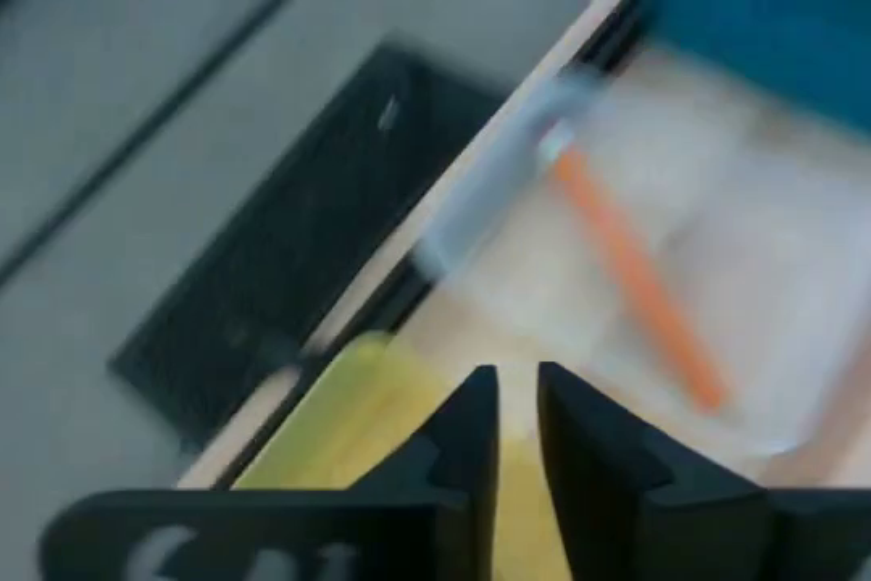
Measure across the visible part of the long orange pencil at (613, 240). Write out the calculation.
True span ≈ 18.6 cm
Edges: (549, 133), (716, 411)
Apparent span = √((716 − 549)² + (411 − 133)²) = 324 px
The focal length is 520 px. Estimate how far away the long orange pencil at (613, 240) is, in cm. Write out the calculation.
Distance = focal length × true span / apparent span = 520 × 18.6 / 324 = 29.9 cm
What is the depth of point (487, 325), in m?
0.295
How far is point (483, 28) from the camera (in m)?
1.348
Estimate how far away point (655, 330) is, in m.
0.280
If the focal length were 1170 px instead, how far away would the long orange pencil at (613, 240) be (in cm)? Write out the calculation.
Distance = focal length × true span / apparent span = 1170 × 18.6 / 324 = 67.2 cm
